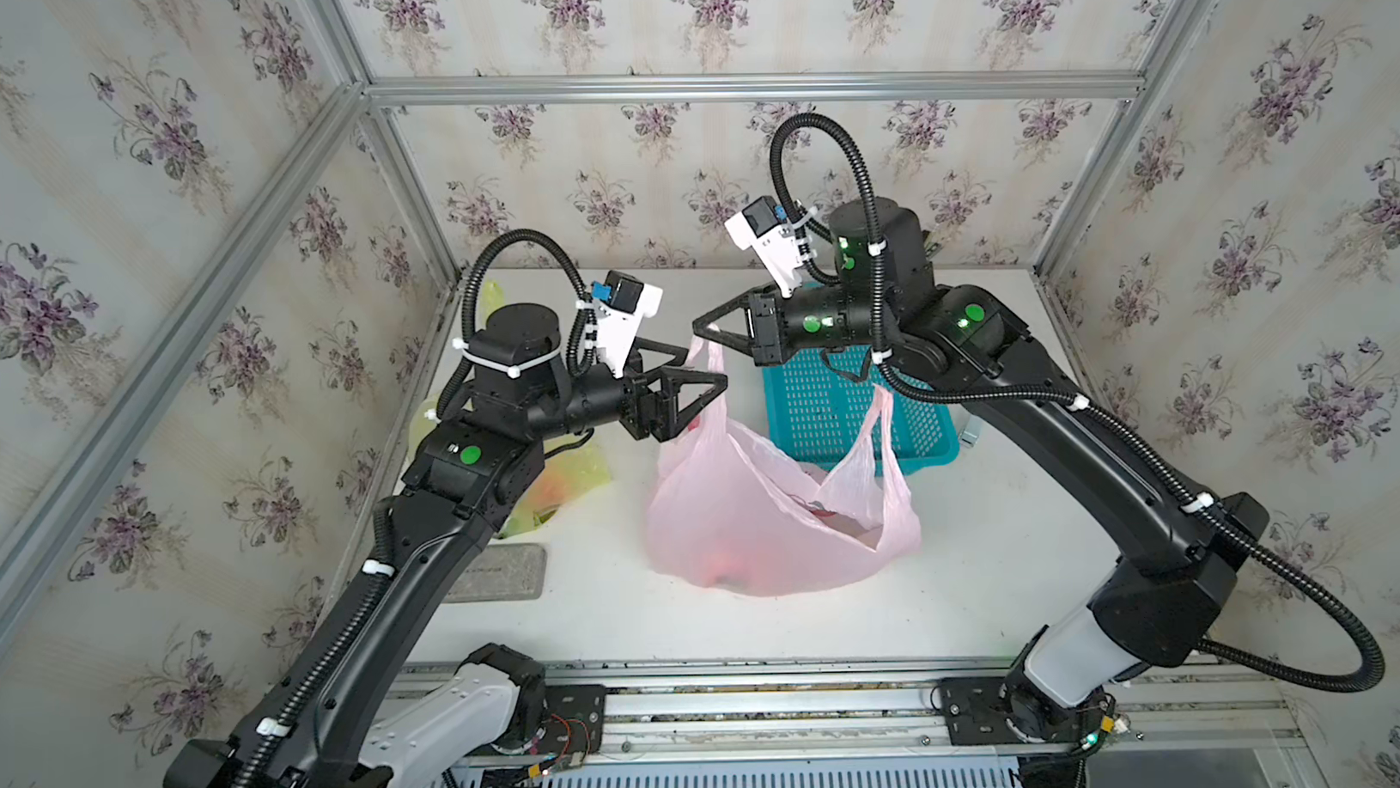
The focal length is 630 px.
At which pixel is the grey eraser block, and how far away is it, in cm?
(512, 571), 82.0 cm
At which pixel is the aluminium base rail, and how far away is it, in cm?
(662, 714), 75.5 cm
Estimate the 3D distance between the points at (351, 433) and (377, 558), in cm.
61.1
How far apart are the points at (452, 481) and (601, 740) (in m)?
0.444
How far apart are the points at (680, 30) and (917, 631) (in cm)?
90.1
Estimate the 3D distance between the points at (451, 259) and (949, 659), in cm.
107.4
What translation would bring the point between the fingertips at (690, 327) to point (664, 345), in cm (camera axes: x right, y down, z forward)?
-3.0, 1.8, 3.7
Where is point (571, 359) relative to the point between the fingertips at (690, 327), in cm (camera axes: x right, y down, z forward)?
-9.8, 2.8, -7.6
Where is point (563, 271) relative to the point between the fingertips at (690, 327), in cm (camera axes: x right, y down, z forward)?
-10.7, -5.0, -6.6
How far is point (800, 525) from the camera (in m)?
0.638
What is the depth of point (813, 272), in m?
0.574
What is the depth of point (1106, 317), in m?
1.102
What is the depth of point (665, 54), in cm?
95.1
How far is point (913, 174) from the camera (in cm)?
111.5
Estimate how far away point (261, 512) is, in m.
0.771
